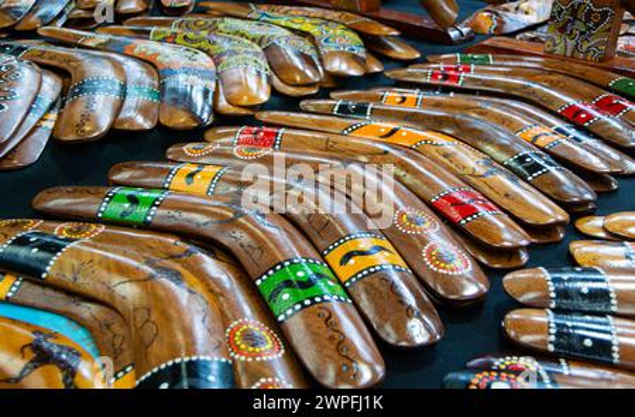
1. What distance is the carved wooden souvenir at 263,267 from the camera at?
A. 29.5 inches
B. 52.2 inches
A
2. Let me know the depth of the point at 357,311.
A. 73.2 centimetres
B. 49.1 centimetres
A
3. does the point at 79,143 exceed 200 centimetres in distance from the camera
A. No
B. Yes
A
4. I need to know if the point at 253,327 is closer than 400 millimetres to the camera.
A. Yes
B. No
B
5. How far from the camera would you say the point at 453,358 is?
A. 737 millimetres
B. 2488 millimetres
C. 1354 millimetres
A
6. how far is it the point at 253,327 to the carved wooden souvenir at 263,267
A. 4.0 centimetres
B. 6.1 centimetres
B
